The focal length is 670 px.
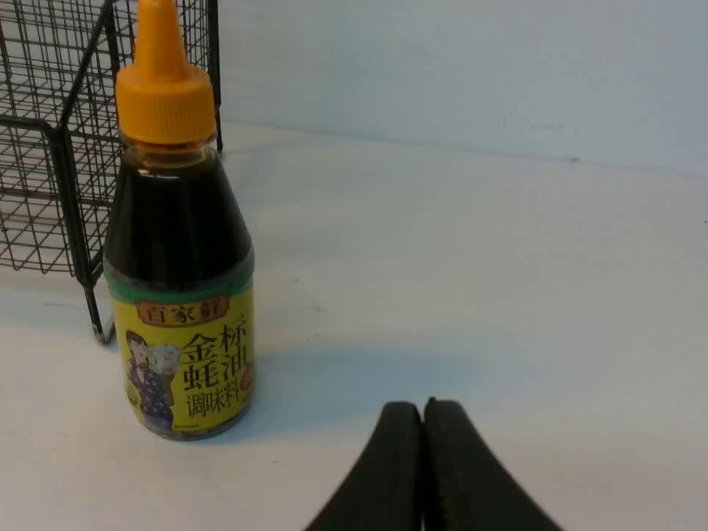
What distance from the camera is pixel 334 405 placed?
334mm

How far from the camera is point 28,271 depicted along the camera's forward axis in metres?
0.404

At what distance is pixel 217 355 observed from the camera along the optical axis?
0.288m

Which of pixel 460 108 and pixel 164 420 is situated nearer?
pixel 164 420

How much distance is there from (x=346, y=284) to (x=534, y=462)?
161mm

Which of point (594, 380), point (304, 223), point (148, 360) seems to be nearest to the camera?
point (148, 360)

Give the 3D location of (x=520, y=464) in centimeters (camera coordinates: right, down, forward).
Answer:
(7.8, 9.4, 31.0)

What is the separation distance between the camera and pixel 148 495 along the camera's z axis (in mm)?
287

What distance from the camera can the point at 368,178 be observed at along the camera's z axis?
0.529m

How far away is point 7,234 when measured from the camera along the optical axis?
1.410ft

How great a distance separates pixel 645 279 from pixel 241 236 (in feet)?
0.967

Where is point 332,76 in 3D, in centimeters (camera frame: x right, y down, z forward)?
(-1.7, -15.4, 55.1)

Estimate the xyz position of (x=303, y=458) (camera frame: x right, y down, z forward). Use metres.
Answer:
(-0.023, 0.088, 0.307)

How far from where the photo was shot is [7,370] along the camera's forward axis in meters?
0.340

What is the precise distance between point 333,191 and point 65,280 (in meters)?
0.196

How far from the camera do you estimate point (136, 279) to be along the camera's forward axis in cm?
25.9

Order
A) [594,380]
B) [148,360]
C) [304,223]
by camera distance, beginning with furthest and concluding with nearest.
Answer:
[304,223] > [594,380] > [148,360]

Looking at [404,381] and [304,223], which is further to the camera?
[304,223]

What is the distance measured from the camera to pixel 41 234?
17.01 inches

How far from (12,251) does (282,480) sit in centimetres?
23.4

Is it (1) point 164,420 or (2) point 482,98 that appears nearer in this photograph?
(1) point 164,420

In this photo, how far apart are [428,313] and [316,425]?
10.9 cm

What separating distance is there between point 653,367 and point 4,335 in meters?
0.351
